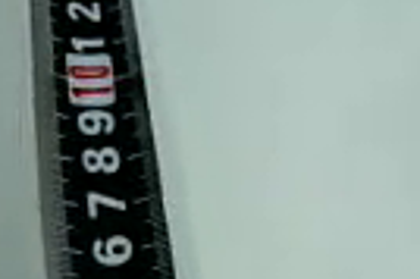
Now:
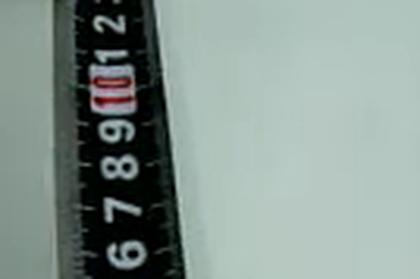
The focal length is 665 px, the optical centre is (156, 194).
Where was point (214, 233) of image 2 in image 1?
[172, 65]
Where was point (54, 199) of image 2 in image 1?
[25, 45]
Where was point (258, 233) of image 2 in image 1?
[213, 63]
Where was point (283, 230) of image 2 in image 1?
[236, 60]
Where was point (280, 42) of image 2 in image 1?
out of view
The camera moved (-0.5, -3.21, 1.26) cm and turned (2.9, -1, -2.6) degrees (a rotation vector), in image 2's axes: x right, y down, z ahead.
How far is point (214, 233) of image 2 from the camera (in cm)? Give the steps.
In image 1: (172, 65)
Lens distortion: small
Corrected for the turn = (172, 65) rotated by (-2.9, 1, 2.6) degrees = (188, 101)
Shift in y = 101 - 233 = -132 px
Pixels from centre = 101 - 194 = -93 px
Depth = (focal length * move down - pixels from centre * move ahead) / shift = (665 * (-3.21) - (-93) * 1.26) / (-132) = (-2134.65 - (-117.18)) / (-132) = -2017.47 / (-132) = 15.3 cm
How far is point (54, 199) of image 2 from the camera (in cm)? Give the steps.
In image 1: (25, 45)
Lens distortion: too large to triangulate
Depth ≈ 15.4 cm
